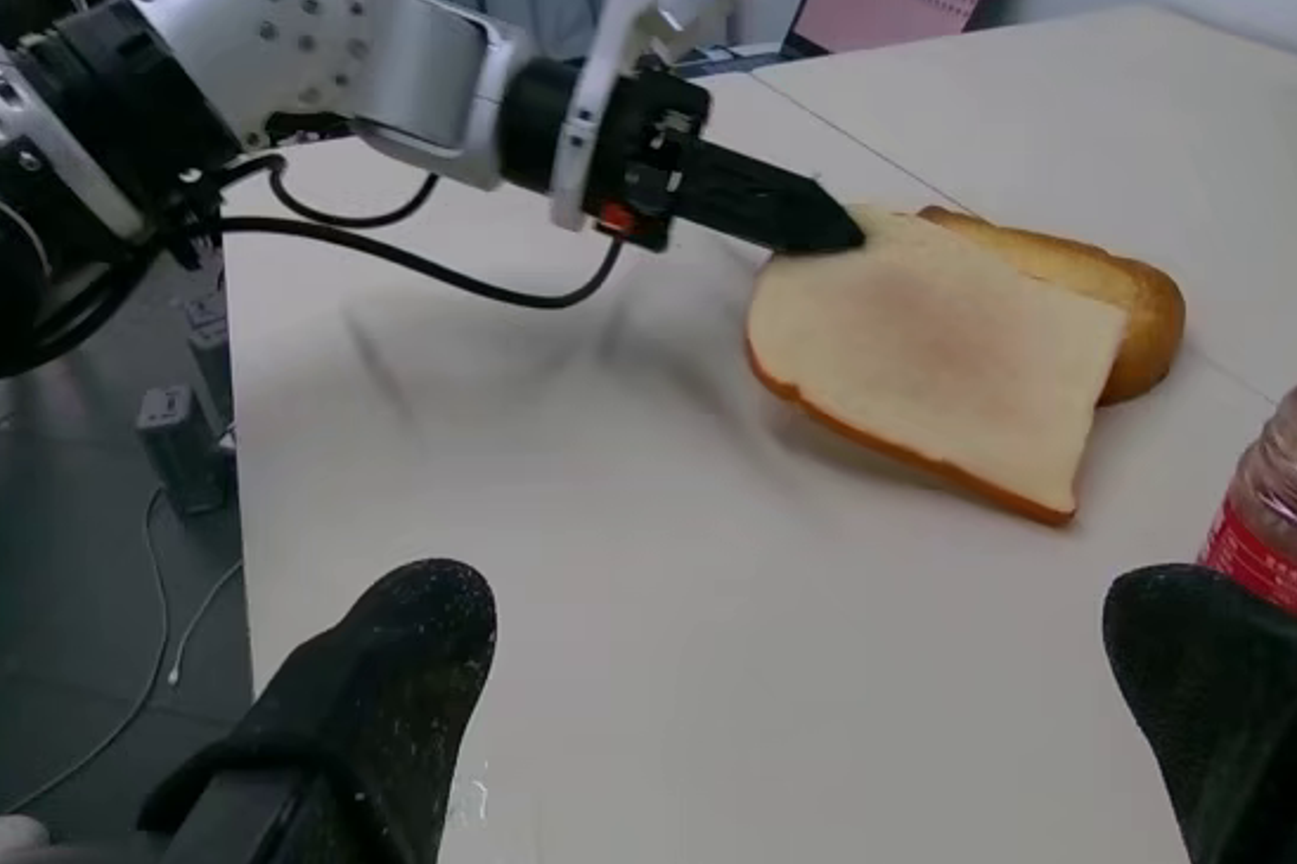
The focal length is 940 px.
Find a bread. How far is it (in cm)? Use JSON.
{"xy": [959, 363], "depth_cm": 34.4}
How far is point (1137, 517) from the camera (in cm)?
31.9
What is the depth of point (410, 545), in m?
0.318
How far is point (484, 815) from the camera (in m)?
0.240
